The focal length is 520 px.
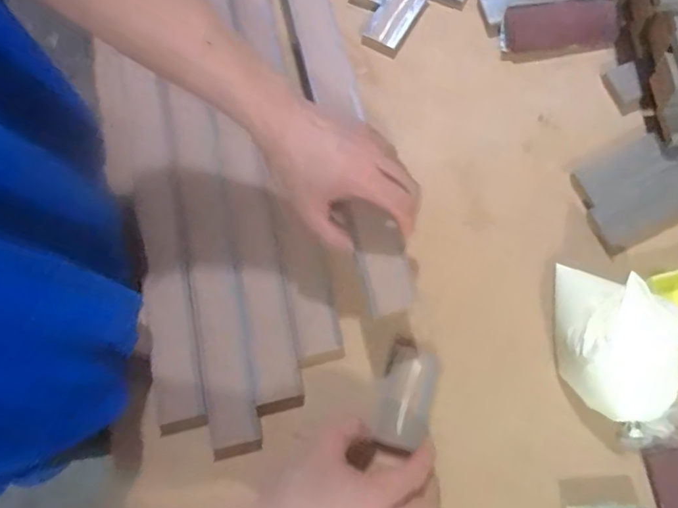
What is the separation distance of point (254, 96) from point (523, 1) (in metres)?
0.318

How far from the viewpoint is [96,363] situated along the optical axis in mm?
412

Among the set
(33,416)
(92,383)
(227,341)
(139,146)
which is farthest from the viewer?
(139,146)

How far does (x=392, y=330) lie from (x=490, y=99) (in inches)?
10.25

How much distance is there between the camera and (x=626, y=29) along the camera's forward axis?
0.498 metres

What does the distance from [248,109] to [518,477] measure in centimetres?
36.8

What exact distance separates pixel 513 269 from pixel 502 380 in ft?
0.336

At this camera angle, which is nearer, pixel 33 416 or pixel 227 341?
pixel 33 416

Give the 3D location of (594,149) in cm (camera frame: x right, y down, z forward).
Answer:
(25.3, -10.3, 48.3)

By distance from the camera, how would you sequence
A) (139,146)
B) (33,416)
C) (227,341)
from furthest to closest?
(139,146), (227,341), (33,416)

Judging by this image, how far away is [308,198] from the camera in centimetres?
42.0

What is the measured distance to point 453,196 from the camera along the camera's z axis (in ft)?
1.655

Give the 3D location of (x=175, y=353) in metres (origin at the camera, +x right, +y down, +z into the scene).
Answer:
(-0.139, 0.086, 0.478)

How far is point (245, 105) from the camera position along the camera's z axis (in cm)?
40.1

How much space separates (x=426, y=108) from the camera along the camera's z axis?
1.736ft

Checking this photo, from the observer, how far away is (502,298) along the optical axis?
46.9 cm

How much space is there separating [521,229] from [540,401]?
6.28 inches

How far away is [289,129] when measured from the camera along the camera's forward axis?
1.329 ft

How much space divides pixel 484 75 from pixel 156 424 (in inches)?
17.91

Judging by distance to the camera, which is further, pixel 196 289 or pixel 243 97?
pixel 196 289

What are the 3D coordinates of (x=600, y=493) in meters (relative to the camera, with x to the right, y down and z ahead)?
(0.212, 0.195, 0.405)

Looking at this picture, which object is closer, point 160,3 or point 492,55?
point 160,3

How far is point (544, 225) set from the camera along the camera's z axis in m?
0.480
